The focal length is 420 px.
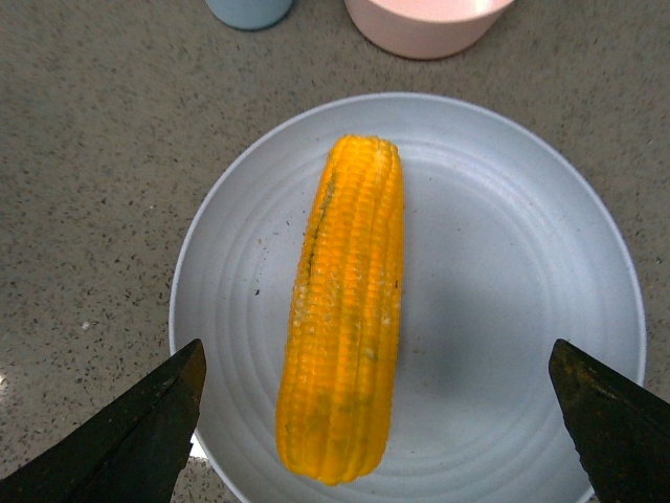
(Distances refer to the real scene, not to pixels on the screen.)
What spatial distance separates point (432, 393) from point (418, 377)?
10 mm

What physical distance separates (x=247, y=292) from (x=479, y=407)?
130 millimetres

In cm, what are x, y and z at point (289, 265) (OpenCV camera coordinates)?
(-2.4, 0.5, 22.0)

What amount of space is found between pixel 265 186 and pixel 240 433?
0.397 ft

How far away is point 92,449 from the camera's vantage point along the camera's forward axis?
6.6cm

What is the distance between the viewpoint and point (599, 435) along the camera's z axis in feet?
0.277

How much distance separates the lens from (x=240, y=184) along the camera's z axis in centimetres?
20.9

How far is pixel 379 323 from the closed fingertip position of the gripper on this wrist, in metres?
0.075

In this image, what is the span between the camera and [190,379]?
9.1 centimetres

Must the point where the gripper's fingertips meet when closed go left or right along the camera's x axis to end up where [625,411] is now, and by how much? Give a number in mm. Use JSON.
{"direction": "right", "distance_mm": 47}

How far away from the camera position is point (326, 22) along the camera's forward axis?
26.5 cm

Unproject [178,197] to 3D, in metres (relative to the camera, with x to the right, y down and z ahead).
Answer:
(-0.089, -0.034, 0.237)

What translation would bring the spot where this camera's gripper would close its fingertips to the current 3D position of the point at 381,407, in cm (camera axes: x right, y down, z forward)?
(1.1, 3.9, 6.9)

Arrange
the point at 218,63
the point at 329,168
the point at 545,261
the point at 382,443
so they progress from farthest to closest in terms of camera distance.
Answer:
the point at 218,63
the point at 545,261
the point at 329,168
the point at 382,443

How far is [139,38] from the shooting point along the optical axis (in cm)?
26.2

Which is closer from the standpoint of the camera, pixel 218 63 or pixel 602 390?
pixel 602 390

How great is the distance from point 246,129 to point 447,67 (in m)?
0.130

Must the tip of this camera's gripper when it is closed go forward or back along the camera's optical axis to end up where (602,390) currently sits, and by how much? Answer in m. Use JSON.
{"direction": "back", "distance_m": 0.018}

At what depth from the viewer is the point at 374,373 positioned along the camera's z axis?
0.169 metres

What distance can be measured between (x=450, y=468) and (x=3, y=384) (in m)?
0.229

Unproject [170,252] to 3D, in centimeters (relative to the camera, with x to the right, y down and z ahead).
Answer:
(-9.1, -0.3, 22.9)

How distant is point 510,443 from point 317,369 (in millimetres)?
107

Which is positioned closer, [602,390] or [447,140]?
[602,390]

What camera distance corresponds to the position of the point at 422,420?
8.05 inches

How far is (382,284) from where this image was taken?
17.8 centimetres

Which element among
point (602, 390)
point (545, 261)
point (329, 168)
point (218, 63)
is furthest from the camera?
point (218, 63)

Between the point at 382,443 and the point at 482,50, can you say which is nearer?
the point at 382,443
